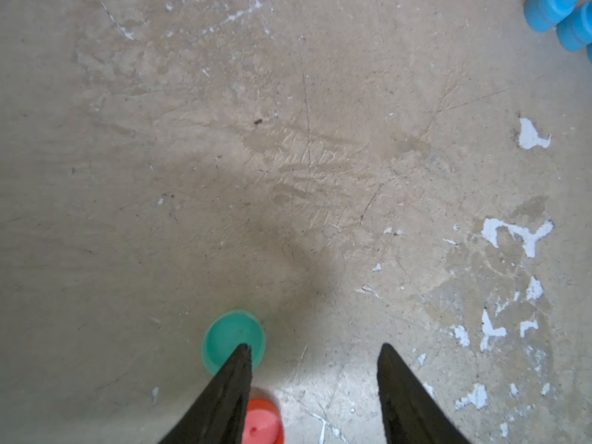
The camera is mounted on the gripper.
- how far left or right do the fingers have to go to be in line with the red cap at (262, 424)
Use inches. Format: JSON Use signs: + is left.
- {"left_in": 1.0}
